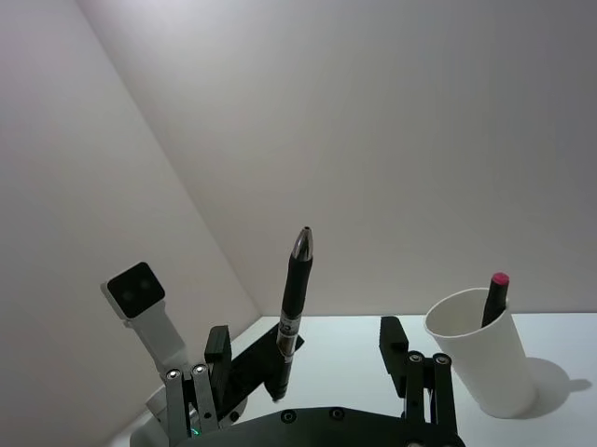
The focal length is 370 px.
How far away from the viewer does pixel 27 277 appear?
65.5cm

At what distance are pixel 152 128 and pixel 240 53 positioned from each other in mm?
436

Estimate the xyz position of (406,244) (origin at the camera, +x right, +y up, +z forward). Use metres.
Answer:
(0.178, -0.033, 0.595)

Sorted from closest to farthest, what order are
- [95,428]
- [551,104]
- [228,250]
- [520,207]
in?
[551,104], [520,207], [95,428], [228,250]

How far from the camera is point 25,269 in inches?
25.84

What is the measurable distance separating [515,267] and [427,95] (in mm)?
256

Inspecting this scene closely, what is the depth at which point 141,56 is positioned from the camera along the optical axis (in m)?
0.816

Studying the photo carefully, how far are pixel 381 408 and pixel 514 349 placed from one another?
0.669ft

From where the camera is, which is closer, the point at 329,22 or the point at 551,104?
the point at 551,104

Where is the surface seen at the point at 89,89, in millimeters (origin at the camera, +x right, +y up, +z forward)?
(-458, 296, 803)

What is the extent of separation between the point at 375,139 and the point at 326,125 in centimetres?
8.8

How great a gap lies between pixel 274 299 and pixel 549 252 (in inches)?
25.18

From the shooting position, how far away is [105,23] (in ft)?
2.790

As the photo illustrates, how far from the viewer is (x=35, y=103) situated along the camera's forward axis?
2.366 ft

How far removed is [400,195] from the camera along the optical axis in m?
0.557

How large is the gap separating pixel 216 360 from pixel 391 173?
0.458 m

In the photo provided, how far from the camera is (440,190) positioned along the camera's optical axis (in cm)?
50.8

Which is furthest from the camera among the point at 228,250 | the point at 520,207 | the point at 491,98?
the point at 228,250

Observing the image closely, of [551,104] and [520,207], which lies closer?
[551,104]

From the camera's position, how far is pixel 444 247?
547 millimetres

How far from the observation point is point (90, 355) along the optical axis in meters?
0.704

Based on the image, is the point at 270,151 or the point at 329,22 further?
the point at 270,151

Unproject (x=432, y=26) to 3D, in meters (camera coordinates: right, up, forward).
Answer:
(0.155, 0.226, 0.416)
